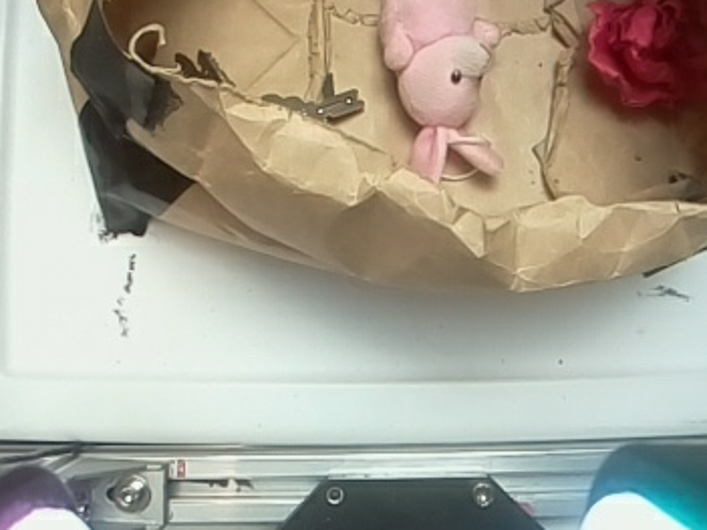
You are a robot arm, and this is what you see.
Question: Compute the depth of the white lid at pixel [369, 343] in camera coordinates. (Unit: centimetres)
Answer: Roughly 30.5 centimetres from the viewpoint.

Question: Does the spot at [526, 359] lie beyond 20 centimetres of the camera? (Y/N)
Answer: Y

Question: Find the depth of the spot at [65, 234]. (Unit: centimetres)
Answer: The spot at [65, 234] sits about 30.3 centimetres away.

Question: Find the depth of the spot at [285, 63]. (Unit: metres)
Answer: Roughly 0.301 metres.

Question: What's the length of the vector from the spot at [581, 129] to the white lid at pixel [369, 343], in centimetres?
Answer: It comes to 13.7 centimetres.

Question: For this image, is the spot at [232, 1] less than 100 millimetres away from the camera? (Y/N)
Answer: N

